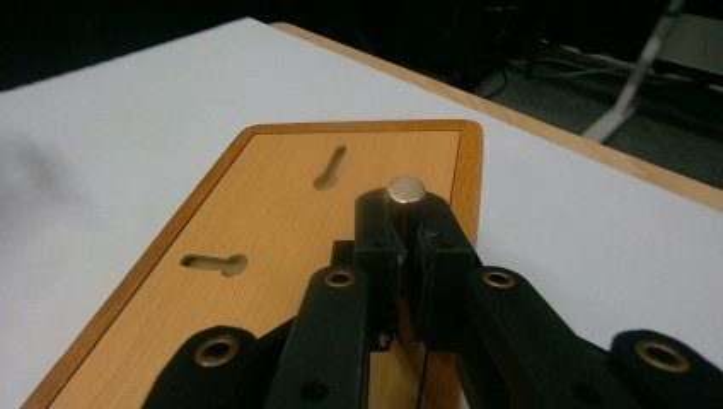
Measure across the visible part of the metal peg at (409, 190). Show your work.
Actual span ~ 1.0 cm
Endpoints: (387, 190), (425, 190)
Span in pixels = 425 - 387 = 38 px
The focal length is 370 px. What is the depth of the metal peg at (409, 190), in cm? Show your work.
Distance = focal length * actual span / span in pixels = 370 * 1.0 / 38 = 9.7 cm
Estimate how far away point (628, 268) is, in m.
0.24
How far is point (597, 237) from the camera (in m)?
0.25
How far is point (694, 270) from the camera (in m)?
0.23
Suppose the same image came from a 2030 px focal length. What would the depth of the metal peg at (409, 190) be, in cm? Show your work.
Distance = focal length * actual span / span in pixels = 2030 * 1.0 / 38 = 53.4 cm
